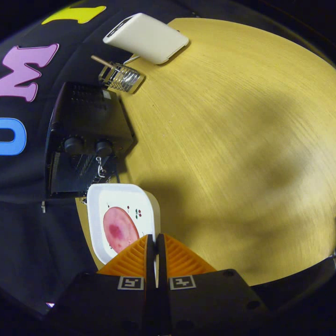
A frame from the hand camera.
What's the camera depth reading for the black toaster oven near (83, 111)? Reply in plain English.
Approximately 26.0 centimetres.
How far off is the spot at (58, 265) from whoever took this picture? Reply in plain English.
About 59.4 centimetres.
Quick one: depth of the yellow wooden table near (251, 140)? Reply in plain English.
17.4 centimetres or so.
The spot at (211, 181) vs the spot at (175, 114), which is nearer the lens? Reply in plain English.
The spot at (211, 181) is the nearer one.
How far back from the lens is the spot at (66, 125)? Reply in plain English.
It's 21.6 centimetres away.
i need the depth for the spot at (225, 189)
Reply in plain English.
Approximately 20.3 centimetres.
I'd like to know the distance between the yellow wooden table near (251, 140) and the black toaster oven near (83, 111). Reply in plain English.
Around 30.5 centimetres, point to point.
